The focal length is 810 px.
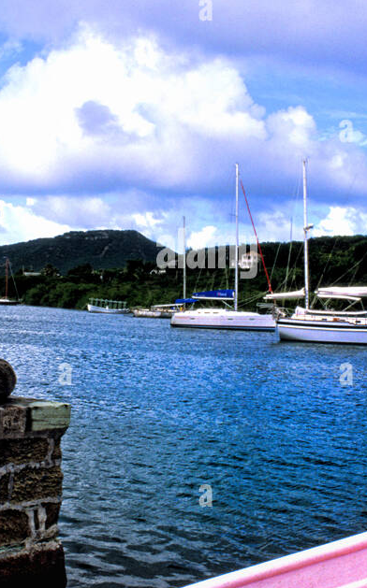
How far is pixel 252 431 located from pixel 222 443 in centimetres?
175

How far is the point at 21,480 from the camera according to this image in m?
4.94

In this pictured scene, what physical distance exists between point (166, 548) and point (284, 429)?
9.11m

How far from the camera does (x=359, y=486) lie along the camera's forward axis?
12219mm

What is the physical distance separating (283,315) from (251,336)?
230 inches

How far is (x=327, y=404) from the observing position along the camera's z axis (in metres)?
22.0

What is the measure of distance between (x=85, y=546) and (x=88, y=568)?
2.33ft

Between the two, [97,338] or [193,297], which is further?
[193,297]

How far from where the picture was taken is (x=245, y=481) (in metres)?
12.2

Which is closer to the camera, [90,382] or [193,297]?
[90,382]

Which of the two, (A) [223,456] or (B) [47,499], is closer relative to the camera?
(B) [47,499]

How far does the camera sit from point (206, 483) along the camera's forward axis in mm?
11881

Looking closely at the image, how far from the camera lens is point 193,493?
11.3 m

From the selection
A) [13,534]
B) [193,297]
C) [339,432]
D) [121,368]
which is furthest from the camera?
[193,297]

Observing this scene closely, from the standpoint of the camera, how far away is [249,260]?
68878 mm

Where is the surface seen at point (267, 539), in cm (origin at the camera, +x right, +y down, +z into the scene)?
(96, 283, 927)

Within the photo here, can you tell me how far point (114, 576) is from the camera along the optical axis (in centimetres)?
760

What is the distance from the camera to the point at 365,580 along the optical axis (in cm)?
507

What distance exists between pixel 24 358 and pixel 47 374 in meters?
6.66

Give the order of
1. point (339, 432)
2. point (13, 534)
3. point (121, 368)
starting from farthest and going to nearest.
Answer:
point (121, 368), point (339, 432), point (13, 534)

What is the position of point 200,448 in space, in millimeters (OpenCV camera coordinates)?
(321, 2835, 14836)

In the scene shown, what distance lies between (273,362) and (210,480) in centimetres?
2409

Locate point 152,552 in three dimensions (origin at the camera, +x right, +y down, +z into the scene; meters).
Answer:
(-0.32, 2.70, 8.43)
